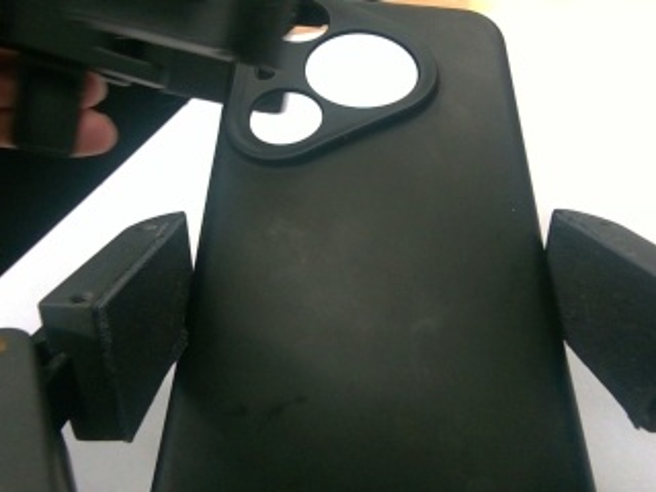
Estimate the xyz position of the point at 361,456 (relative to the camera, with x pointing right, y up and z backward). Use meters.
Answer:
(0.005, -0.033, -0.070)

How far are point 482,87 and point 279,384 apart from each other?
7.8cm

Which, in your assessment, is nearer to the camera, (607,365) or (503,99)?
(607,365)

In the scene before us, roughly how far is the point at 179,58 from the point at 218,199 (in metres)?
0.08

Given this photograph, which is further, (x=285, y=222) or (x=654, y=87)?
(x=654, y=87)

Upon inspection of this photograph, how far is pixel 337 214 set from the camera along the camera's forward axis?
0.282 ft

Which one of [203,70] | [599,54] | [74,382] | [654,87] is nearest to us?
[74,382]

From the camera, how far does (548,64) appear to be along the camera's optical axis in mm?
284

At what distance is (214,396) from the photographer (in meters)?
0.07

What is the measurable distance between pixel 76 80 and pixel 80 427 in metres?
0.12

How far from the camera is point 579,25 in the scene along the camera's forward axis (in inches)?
11.82

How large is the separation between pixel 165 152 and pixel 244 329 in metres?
0.39

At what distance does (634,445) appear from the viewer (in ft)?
0.45

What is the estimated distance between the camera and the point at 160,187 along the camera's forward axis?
382 mm

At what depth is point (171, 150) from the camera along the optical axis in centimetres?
42.2

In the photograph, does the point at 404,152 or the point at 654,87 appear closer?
the point at 404,152

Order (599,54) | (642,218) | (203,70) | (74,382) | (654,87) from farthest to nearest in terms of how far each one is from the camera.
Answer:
(599,54) > (654,87) > (642,218) > (203,70) > (74,382)

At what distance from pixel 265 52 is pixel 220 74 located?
7.3 centimetres

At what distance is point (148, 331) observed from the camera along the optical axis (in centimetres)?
7.3

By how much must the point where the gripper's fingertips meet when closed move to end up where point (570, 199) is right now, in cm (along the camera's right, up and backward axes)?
(10.5, 2.8, -9.7)

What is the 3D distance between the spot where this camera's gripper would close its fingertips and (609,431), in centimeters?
10.3

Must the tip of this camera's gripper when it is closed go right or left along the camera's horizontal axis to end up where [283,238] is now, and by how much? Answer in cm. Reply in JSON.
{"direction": "left", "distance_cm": 1.9}

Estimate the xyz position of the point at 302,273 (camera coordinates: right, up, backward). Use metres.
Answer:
(-0.005, -0.005, -0.081)

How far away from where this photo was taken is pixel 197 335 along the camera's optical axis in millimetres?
80

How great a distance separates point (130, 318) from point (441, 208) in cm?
5.8

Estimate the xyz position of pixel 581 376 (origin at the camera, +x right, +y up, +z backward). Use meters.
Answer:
(0.091, -0.047, -0.157)

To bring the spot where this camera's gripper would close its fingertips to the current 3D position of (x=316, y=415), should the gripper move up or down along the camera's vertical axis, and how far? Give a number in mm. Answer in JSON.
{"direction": "down", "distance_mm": 21}
